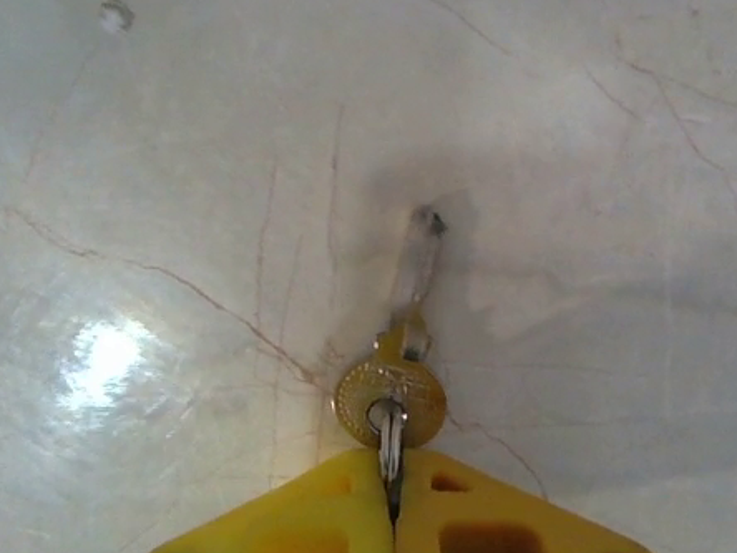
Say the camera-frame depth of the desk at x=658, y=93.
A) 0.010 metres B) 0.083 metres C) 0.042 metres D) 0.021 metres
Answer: B) 0.083 metres
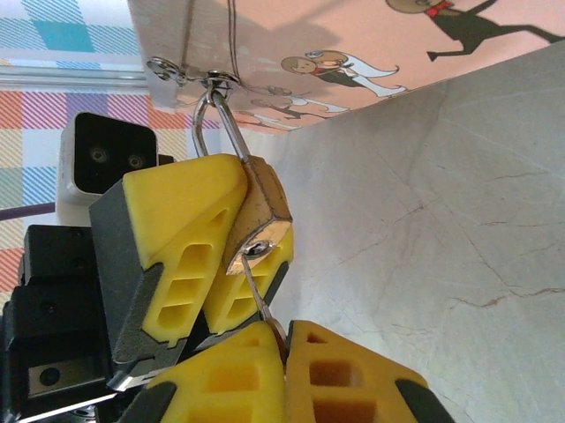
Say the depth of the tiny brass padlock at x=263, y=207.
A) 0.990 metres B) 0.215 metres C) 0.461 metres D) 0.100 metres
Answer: D) 0.100 metres
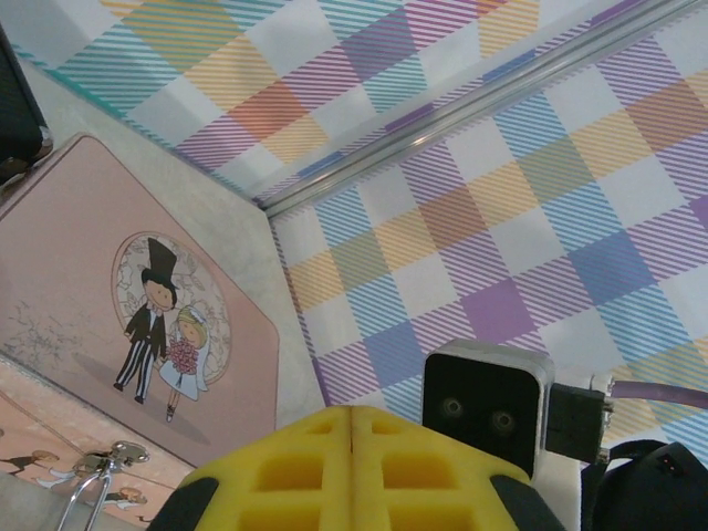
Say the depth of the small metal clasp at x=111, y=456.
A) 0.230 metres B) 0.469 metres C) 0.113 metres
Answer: A) 0.230 metres
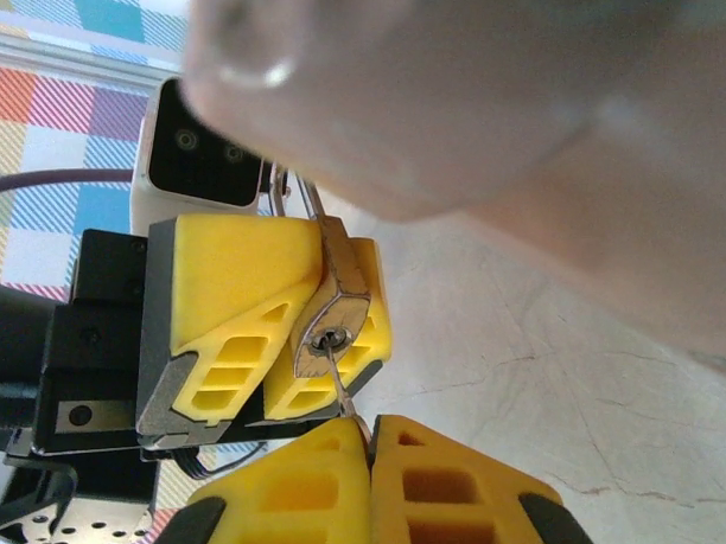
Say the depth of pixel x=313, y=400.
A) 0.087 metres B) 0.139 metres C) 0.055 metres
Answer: B) 0.139 metres
